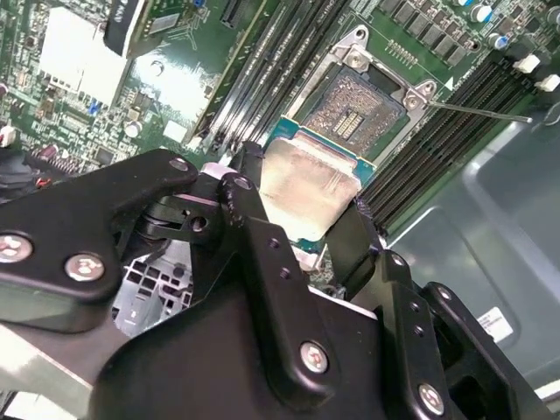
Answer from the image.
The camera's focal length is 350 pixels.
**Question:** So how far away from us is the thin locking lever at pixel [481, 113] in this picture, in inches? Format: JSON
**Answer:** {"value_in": 8.7}

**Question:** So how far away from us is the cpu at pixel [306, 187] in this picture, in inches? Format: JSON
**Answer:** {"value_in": 5.6}

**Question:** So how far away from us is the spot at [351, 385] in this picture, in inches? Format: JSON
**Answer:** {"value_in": 2.7}

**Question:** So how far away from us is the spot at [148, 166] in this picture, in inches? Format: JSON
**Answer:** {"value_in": 3.7}

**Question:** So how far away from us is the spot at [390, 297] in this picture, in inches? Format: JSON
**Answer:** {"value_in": 3.7}

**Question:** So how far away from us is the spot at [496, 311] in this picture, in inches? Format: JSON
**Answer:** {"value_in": 7.2}

